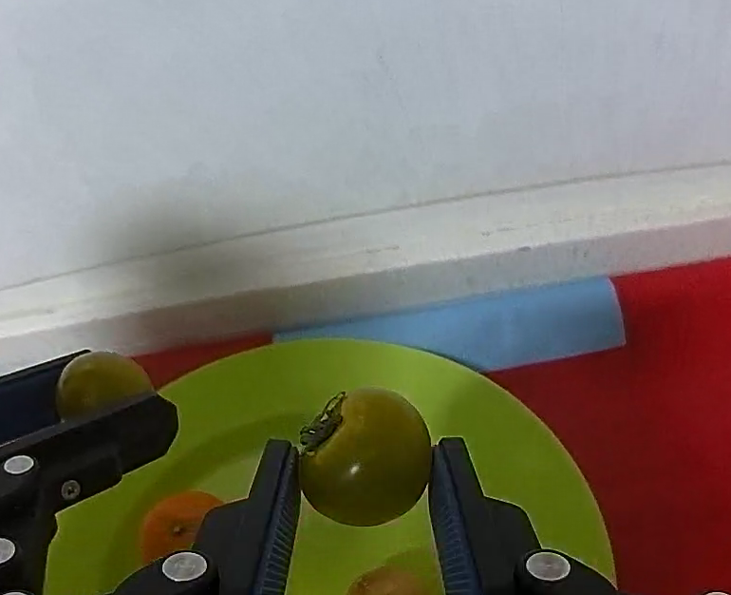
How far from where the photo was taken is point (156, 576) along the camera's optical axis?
0.237 feet

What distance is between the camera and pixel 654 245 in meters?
0.238

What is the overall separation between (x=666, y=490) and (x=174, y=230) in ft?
0.743

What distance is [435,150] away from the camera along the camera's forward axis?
22.2cm

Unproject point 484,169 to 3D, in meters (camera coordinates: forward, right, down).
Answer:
(0.230, 0.048, -0.051)

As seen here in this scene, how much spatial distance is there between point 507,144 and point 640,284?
0.089 m

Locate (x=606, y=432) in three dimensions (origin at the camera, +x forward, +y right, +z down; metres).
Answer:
(0.211, 0.094, 0.053)

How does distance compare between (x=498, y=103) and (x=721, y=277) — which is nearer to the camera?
(x=498, y=103)

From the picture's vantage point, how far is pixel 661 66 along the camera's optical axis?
19.6cm

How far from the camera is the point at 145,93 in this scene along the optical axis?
198mm

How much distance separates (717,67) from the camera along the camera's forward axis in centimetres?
19.4

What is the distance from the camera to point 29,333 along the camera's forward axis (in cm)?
26.5

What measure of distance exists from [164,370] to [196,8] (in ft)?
0.534

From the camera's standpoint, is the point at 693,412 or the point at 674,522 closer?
the point at 674,522

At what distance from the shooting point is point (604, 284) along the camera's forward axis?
245mm

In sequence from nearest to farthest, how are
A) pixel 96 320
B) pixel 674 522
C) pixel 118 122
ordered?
pixel 674 522 < pixel 118 122 < pixel 96 320

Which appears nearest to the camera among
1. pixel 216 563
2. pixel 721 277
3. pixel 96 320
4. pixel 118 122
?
pixel 216 563

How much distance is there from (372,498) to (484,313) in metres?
0.153

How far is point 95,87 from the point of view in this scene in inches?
7.61

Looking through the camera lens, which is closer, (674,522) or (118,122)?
(674,522)

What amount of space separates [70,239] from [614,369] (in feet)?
0.805

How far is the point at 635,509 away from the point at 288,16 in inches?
8.38

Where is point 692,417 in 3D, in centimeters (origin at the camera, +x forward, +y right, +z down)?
(20.5, 13.1, 4.8)
